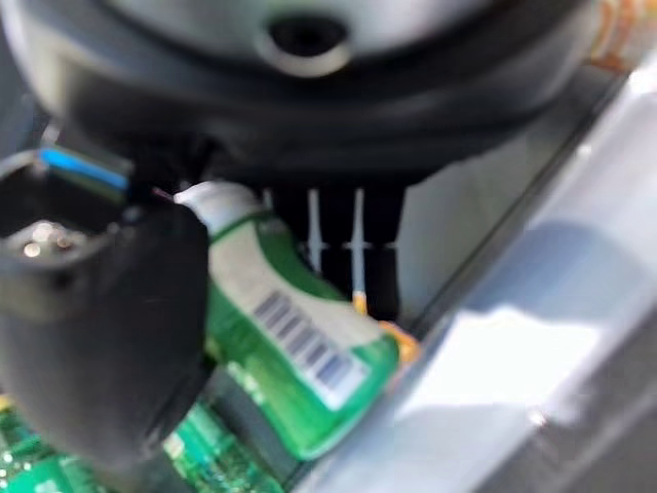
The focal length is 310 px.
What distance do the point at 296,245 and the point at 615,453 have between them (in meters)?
0.092

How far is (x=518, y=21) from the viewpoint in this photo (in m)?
0.048

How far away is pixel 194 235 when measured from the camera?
2.61 inches

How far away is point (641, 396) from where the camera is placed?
0.223ft

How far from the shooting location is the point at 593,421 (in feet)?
0.226

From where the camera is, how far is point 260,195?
0.314 feet

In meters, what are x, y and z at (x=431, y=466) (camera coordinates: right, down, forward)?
(0.025, 0.049, 0.073)

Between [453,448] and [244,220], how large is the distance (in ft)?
0.249

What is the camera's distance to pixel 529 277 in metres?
0.070

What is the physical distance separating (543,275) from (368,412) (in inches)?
2.05

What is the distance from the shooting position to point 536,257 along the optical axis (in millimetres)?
70

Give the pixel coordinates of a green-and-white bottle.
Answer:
[293, 344]

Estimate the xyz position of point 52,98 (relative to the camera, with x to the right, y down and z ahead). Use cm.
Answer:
(-4.6, -2.7, 5.1)

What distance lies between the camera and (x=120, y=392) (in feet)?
0.211
